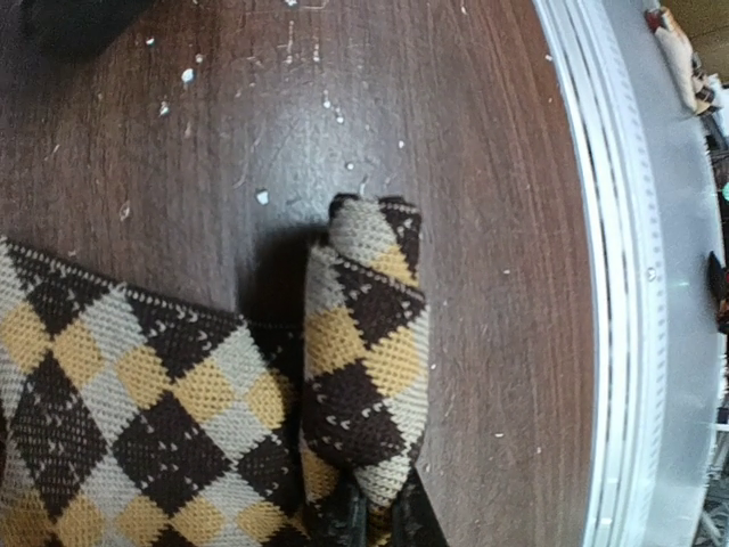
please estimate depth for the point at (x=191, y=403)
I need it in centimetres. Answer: Depth: 8 centimetres.
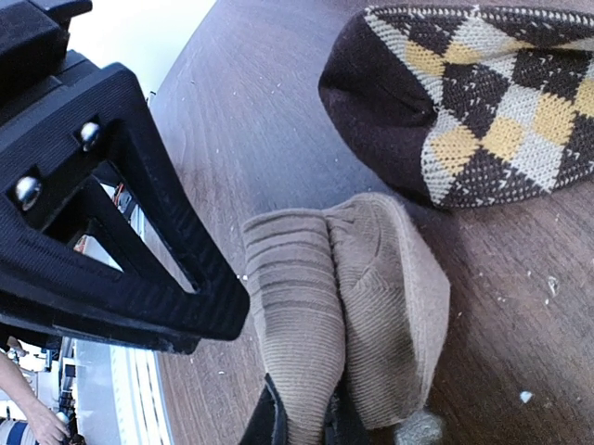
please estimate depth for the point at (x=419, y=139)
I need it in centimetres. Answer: Depth: 8 centimetres.
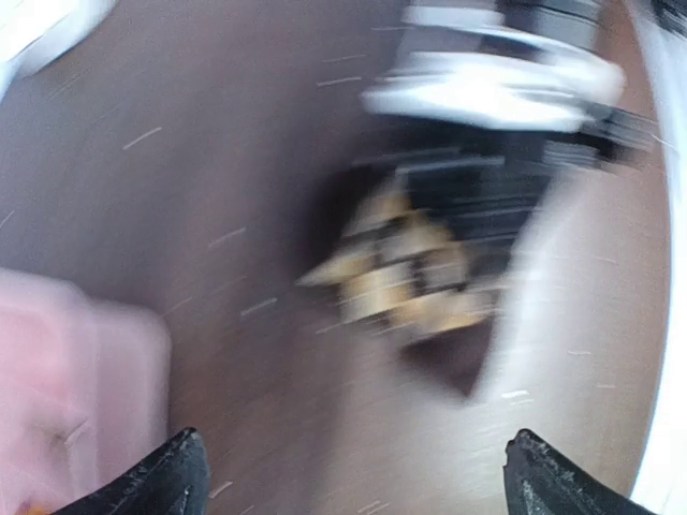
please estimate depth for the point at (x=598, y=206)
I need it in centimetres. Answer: Depth: 21 centimetres.
